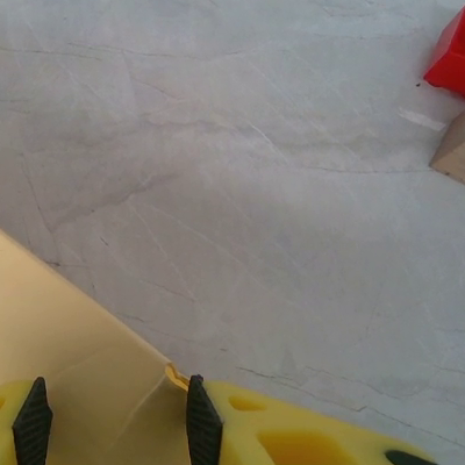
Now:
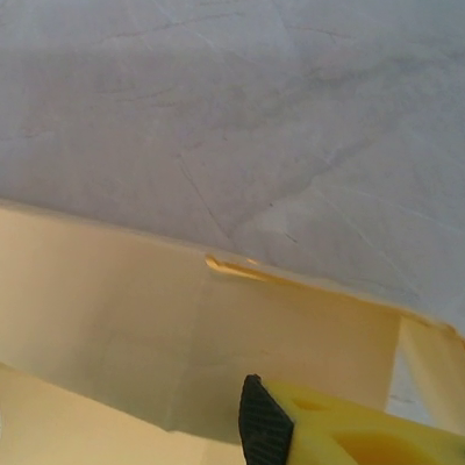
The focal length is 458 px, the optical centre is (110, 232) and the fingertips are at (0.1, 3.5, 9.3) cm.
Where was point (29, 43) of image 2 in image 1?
out of view
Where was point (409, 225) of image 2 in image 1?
[195, 244]
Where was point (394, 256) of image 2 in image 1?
[181, 267]
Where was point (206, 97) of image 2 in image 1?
[57, 113]
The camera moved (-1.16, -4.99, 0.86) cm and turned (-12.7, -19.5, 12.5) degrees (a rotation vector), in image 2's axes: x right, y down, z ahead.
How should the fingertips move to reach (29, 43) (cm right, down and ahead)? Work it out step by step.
Match in image 1: out of view, so can't triangulate
Estimated depth ≈ 24.0 cm
Right of the camera = (x − centre x) × depth / focal length = (29 − 110) × 24.0 / 458 = -4.2 cm
Down from the camera = (y − centre y) × depth / focal length = (43 − 232) × 24.0 / 458 = -9.9 cm
From the fingertips = (right, down, depth) − fingertips = (-4.2, -9.9, 24.0) − (0.1, 3.5, 9.3) = (-4.3, -13.4, 14.7) cm
If I closed now, would that point be between the fingertips? no
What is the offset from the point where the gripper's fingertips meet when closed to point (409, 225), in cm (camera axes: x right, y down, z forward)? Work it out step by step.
Match in image 1: (195, 244)
Lens distortion: small
With the camera's turn undone = (195, 244) rotated by (12.7, 19.5, -12.5) degrees = (367, 95)
Shift in y = 95 − 225 = -130 px
Pixels from centre = 95 − 232 = -137 px
Depth = (focal length × move down − pixels from centre × move ahead) / shift = (458 × (-4.99) − (-137) × 0.86) / (-130) = (-2285.42 − (-117.82)) / (-130) = -2167.6 / (-130) = 16.7 cm
Right of the camera = (x − centre x) × depth / focal length = (409 − 110) × 16.7 / 458 = 10.9 cm
Down from the camera = (y − centre y) × depth / focal length = (225 − 232) × 16.7 / 458 = -0.3 cm
From the fingertips = (right, down, depth) − fingertips = (10.9, -0.3, 16.7) − (0.1, 3.5, 9.3) = (10.8, -3.8, 7.4) cm
If I closed now, would that point be between the fingertips? no
